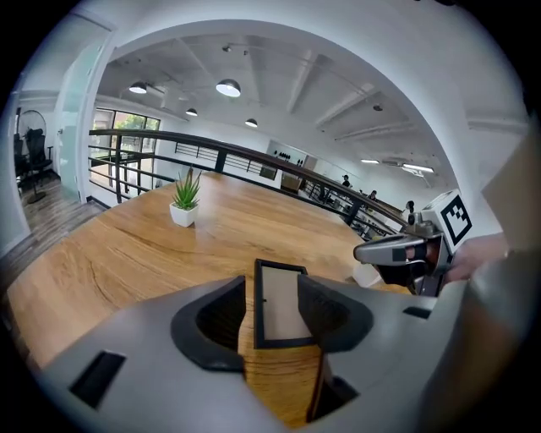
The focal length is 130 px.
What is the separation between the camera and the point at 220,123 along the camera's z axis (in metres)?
4.717

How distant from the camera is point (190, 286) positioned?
0.155 metres

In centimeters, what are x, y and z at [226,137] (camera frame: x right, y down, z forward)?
(-195.9, -343.2, 496.0)

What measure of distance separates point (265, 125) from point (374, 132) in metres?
4.053

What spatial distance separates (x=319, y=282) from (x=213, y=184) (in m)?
0.622

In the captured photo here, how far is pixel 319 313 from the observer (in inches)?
2.45

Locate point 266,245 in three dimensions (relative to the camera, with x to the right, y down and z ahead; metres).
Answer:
(-0.009, 0.077, 0.311)

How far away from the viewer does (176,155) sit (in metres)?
4.864

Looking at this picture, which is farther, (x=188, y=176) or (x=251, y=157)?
(x=251, y=157)

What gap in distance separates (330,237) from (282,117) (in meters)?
5.563

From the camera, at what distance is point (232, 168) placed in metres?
5.346

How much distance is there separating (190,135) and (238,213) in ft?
2.989

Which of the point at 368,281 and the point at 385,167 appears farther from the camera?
the point at 385,167

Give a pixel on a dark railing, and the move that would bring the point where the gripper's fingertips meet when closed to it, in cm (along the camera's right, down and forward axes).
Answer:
(222, 160), offset (-37.7, -47.8, 79.9)

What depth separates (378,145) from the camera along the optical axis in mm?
3507

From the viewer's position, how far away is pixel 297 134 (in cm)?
484.4

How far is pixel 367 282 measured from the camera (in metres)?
0.252

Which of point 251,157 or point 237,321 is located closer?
point 237,321
